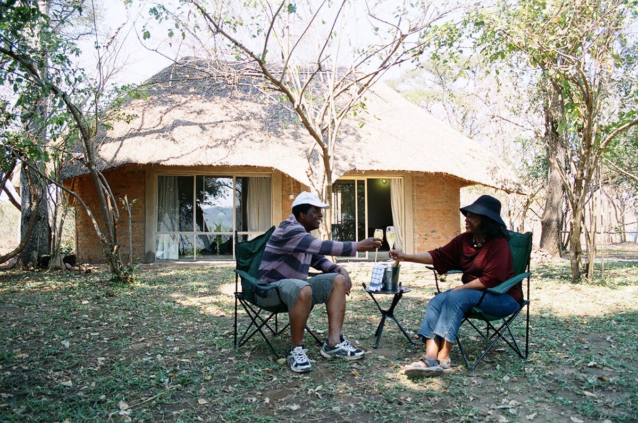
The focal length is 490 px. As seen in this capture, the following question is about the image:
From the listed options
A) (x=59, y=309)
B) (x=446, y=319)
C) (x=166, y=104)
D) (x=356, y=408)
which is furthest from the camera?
(x=166, y=104)

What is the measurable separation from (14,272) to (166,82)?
5110 mm

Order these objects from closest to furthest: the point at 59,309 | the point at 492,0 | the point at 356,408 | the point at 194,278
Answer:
the point at 356,408 → the point at 59,309 → the point at 492,0 → the point at 194,278

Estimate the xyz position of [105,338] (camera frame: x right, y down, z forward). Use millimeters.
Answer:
(-1621, 965, 3758)

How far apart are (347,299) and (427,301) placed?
2.91 ft

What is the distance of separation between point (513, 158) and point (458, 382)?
15.3 m

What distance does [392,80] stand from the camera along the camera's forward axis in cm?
2250

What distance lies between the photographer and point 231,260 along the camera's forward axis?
1009 cm

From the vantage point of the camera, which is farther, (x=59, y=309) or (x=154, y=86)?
(x=154, y=86)

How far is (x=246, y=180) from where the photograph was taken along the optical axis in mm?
10219

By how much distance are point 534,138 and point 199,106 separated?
1002 cm

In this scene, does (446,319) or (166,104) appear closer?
(446,319)

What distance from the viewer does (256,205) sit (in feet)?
33.6

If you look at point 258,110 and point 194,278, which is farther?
point 258,110

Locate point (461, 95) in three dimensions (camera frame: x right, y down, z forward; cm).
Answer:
(546, -445, 1902)

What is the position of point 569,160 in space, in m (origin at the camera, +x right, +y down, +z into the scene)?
(3.24, -0.65, 6.41)

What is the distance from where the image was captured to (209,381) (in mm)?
2863

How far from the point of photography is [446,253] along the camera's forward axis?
339 cm

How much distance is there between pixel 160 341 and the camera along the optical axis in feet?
12.2

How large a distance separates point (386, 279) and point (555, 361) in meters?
1.18

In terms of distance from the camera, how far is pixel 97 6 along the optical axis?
383 inches

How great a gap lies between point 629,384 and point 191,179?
8.62 meters

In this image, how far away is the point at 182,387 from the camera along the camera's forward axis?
2.77 metres
